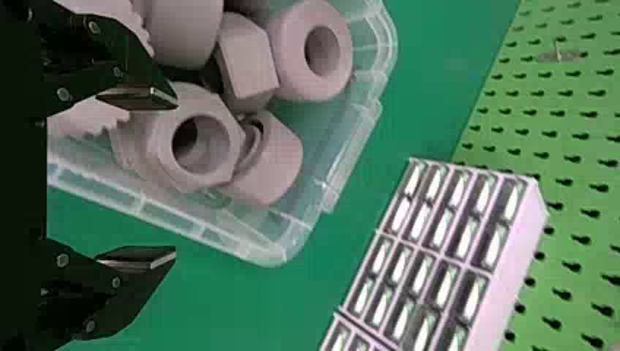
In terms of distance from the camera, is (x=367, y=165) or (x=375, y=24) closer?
(x=375, y=24)

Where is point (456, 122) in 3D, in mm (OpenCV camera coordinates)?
(337, -131, 730)

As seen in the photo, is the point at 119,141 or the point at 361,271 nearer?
the point at 119,141

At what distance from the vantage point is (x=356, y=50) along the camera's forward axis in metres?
0.36

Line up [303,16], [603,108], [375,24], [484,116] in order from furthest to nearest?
[484,116]
[603,108]
[375,24]
[303,16]

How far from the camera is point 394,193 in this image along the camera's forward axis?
0.62 m

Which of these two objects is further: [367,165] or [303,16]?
[367,165]

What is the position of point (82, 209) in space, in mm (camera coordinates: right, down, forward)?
(-222, 30, 303)

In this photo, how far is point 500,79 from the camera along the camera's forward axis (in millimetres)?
753

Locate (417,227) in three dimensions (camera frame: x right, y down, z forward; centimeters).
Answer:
(18.6, 8.6, 55.5)

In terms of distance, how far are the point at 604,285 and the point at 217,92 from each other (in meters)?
0.62

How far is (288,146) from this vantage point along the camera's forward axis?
321 mm

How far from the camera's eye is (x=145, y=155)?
0.794 feet

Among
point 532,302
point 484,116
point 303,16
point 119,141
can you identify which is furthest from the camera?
point 484,116

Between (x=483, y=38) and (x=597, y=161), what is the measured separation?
0.36 metres

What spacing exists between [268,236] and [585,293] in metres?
0.52

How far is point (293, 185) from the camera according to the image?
0.35m

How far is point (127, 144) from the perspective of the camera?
25.9 centimetres

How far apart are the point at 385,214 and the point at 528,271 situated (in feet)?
0.87

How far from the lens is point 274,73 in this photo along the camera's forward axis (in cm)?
29.2

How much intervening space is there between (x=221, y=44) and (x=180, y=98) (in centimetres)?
6.1

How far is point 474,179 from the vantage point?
528mm

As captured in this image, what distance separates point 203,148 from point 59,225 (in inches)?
6.01
